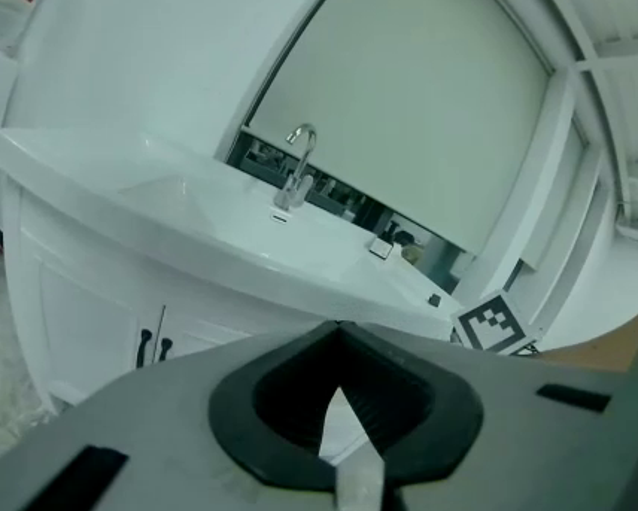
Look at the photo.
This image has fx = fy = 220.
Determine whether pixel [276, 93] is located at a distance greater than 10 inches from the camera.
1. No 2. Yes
2
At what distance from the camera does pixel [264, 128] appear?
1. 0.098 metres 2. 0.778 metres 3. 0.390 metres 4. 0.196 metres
2
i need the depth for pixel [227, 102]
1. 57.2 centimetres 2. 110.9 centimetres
1
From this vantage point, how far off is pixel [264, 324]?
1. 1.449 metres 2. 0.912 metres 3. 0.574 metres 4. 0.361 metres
4
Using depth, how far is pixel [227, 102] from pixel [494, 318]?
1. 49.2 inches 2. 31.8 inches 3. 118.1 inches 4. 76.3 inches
2
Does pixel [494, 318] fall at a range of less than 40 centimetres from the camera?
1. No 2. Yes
2
